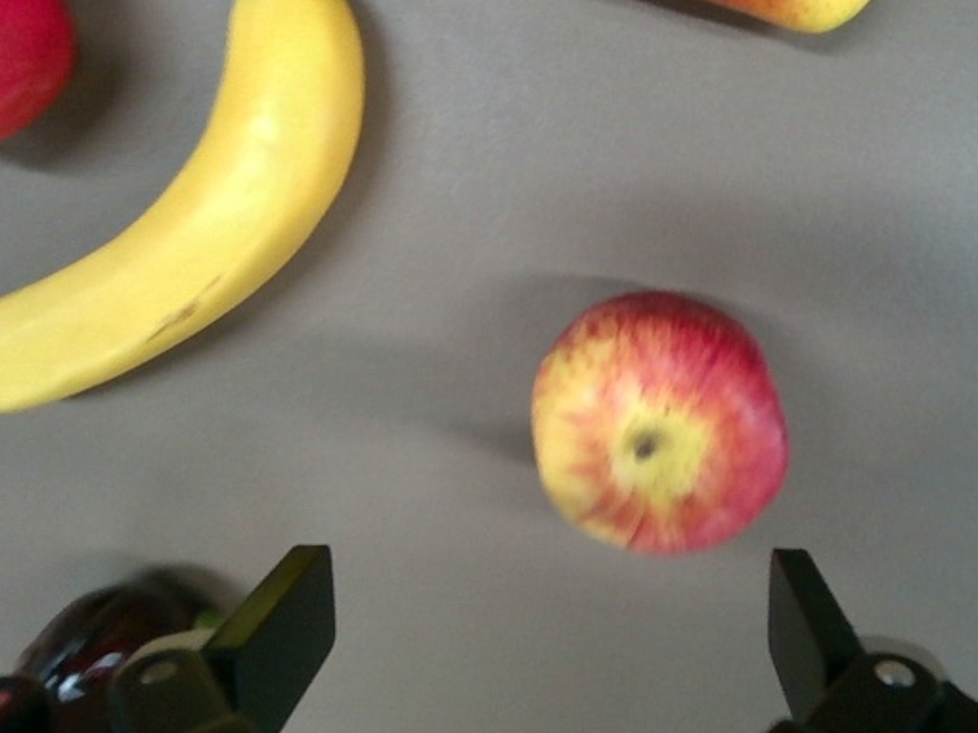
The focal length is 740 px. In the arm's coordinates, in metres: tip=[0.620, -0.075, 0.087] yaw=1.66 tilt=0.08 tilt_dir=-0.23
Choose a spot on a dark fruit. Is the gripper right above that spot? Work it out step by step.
Dark fruit: pixel (85, 653)
Spot straight below the gripper: (562, 519)
Offset right in the image ≈ -0.152 m
Offset up in the image ≈ -0.054 m
Image right, in the arm's axes = (cos(yaw), sin(yaw)) = (cos(1.66), sin(1.66)) = (-0.089, 0.996)
Image up, in the arm's axes = (-sin(yaw), cos(yaw)) = (-0.996, -0.089)
Move = offset right × image right + offset up × image up = -0.152 × (-0.089, 0.996) + (-0.054) × (-0.996, -0.089) = (0.067, -0.147) m
New position = tip + move = (0.620, -0.075) + (0.067, -0.147) = (0.687, -0.222) m
Length of the move = √(0.067² + (-0.147)²) = 0.162 m
Lined up (within 0.02 m)? 0.162 ≥ 0.02, so no
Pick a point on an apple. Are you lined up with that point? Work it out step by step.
Apple: pixel (661, 420)
Spot straight below the gripper: (562, 519)
Offset right in the image ≈ 0.027 m
Offset up in the image ≈ 0.029 m
Image right, in the arm's axes = (cos(yaw), sin(yaw)) = (cos(1.66), sin(1.66)) = (-0.089, 0.996)
Image up, in the arm's axes = (-sin(yaw), cos(yaw)) = (-0.996, -0.089)
Move = offset right × image right + offset up × image up = 0.027 × (-0.089, 0.996) + 0.029 × (-0.996, -0.089) = (-0.031, 0.024) m
New position = tip + move = (0.620, -0.075) + (-0.031, 0.024) = (0.589, -0.051) m
Length of the move = √((-0.031)² + 0.024²) = 0.039 m
Lined up (within 0.02 m)? 0.039 ≥ 0.02, so no
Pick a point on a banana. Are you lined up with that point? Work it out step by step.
Banana: pixel (211, 205)
Spot straight below the gripper: (562, 519)
Offset right in the image ≈ -0.099 m
Offset up in the image ≈ 0.085 m
Image right, in the arm's axes = (cos(yaw), sin(yaw)) = (cos(1.66), sin(1.66)) = (-0.089, 0.996)
Image up, in the arm's axes = (-sin(yaw), cos(yaw)) = (-0.996, -0.089)
Move = offset right × image right + offset up × image up = -0.099 × (-0.089, 0.996) + 0.085 × (-0.996, -0.089) = (-0.076, -0.106) m
New position = tip + move = (0.620, -0.075) + (-0.076, -0.106) = (0.544, -0.181) m
Length of the move = √((-0.076)² + (-0.106)²) = 0.130 m
Lined up (within 0.02 m)? 0.130 ≥ 0.02, so no
